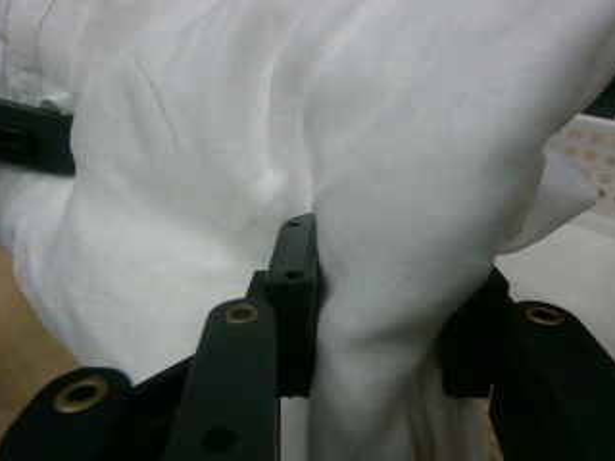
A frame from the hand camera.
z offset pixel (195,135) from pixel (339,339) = 1.5 inches
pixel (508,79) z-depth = 2.3 inches
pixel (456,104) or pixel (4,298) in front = pixel (456,104)
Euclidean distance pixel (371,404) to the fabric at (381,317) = 0.6 inches
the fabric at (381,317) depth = 2.8 inches
